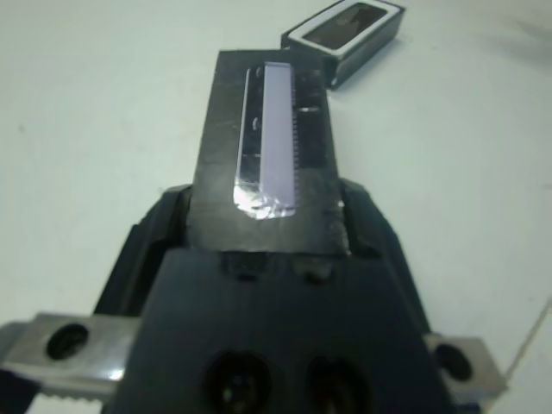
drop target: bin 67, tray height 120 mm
(1) What's nearer the camera in this picture, pixel (451,357) or pixel (461,141)?
Solution: pixel (451,357)
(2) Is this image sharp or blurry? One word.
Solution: Blurry
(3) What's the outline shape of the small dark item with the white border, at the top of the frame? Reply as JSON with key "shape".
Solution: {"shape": "rectangular"}
(4) Pixel (354,178) closer than 0.095 metres to the lens? (yes/no)
Solution: no
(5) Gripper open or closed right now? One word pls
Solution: Closed
(6) How much more distant than the spot at (274,147) is the box at (347,29)?
Solution: 0.079 metres
(7) Which of these is closer to the viewer: pixel (24,22) or pixel (26,309)?
Solution: pixel (26,309)
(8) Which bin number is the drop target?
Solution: The drop target is bin 67.
